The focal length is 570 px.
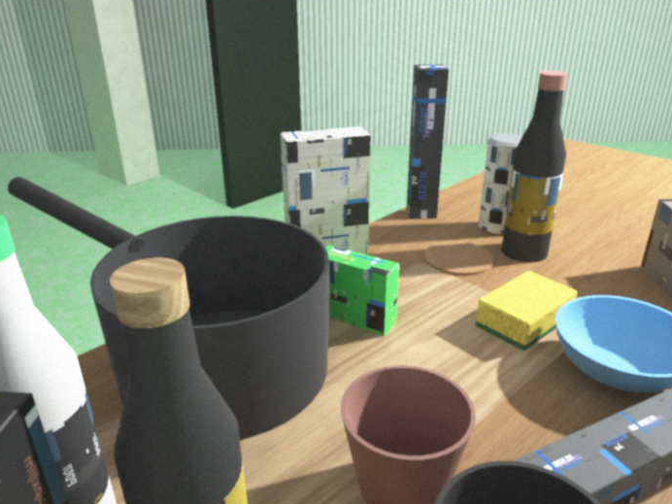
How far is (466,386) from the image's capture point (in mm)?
524

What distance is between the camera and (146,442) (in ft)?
0.843

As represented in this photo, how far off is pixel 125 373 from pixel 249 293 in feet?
0.616

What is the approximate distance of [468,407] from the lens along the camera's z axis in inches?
15.47

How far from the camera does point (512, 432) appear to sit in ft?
1.550

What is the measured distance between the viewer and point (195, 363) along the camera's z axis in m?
0.261

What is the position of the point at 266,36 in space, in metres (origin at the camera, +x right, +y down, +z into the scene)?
(-0.327, -1.016, 2.713)

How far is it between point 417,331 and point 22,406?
0.427 metres

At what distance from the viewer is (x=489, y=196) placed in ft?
2.576

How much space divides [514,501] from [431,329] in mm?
295

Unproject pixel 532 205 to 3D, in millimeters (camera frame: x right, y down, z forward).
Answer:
(241, -57, 699)

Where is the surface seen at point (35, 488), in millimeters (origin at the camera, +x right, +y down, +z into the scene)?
(-124, 98, 239)

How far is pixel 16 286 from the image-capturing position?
301mm

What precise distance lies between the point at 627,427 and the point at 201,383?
33.1 cm

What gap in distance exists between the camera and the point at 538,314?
568 millimetres

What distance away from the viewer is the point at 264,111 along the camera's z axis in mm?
2845

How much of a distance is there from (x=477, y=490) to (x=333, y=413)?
20.1cm
